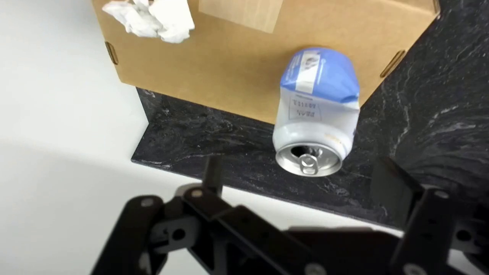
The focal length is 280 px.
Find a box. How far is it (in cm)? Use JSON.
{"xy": [218, 71], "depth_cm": 33.4}
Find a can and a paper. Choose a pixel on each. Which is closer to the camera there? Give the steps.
Can: pixel (318, 113), depth ≈ 22.8 cm
Paper: pixel (162, 20), depth ≈ 25.3 cm
Compare the depths: 22.8 < 25.3
Closer: can
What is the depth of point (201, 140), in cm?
64.5
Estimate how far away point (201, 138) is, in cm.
64.6
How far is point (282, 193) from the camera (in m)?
0.606
